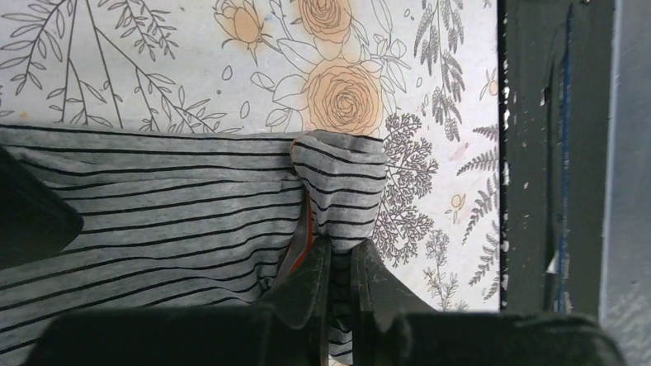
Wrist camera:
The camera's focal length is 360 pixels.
Measured at the fingertips, my distance to the striped cloth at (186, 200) is 6.5 cm.
